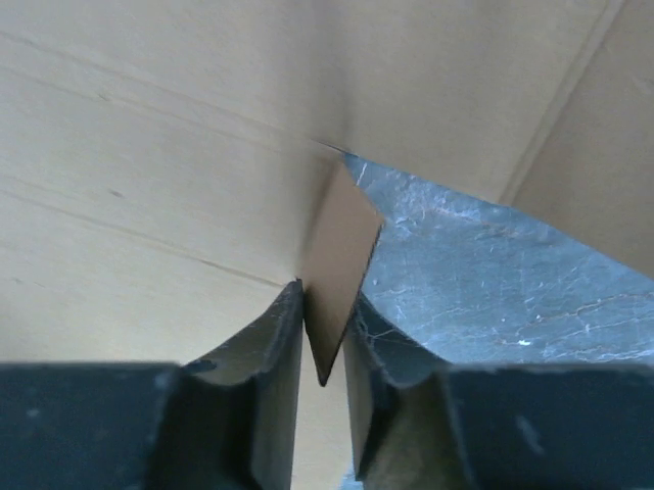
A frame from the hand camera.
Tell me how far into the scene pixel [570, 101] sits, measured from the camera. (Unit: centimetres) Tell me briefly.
The camera sees pixel [570, 101] at a depth of 13.5 cm.
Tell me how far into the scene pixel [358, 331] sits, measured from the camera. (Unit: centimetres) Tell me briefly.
The camera sees pixel [358, 331] at a depth of 9.7 cm.
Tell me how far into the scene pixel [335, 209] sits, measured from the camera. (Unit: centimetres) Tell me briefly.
The camera sees pixel [335, 209] at a depth of 13.6 cm.
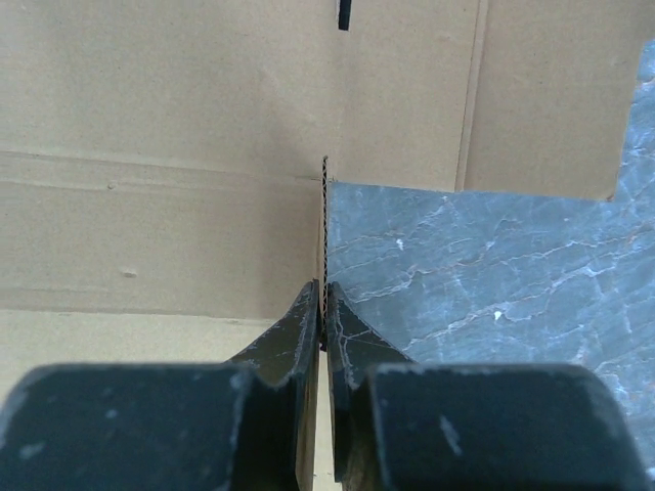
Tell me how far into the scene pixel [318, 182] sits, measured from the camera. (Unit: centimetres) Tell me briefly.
The camera sees pixel [318, 182] at a depth of 19.0 cm.
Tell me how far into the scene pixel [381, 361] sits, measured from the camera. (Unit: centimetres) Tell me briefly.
The camera sees pixel [381, 361] at a depth of 7.8 cm.
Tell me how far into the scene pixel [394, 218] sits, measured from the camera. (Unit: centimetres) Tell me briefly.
The camera sees pixel [394, 218] at a depth of 20.5 cm.
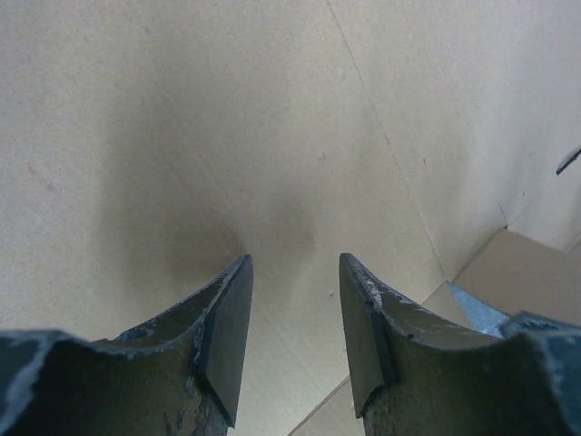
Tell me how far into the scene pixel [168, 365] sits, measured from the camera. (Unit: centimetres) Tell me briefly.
The camera sees pixel [168, 365] at a depth of 5.6 cm.
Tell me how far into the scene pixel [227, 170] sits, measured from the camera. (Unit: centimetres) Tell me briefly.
The camera sees pixel [227, 170] at a depth of 14.0 cm.
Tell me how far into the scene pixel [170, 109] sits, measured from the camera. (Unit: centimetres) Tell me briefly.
The camera sees pixel [170, 109] at a depth of 12.7 cm.
